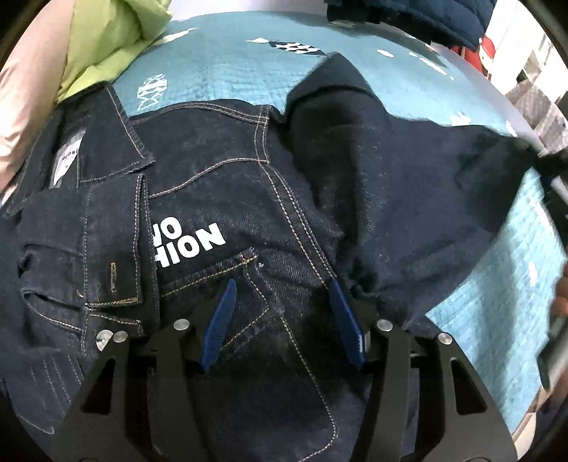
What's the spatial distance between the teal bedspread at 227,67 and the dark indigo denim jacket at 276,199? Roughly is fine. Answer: About 238 mm
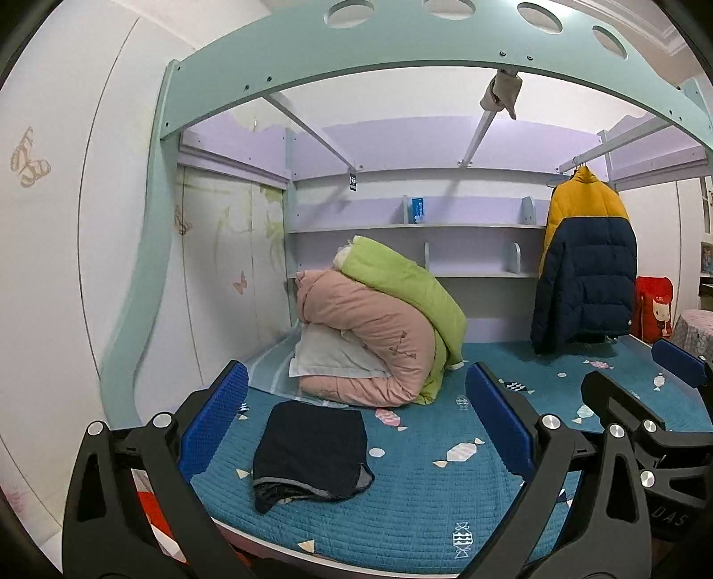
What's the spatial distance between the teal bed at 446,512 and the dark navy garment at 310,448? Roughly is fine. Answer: About 360 mm
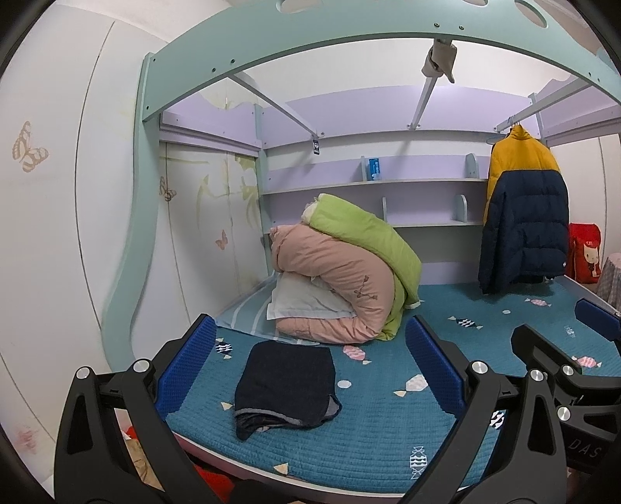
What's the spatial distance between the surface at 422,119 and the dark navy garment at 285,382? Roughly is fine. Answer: About 1430 mm
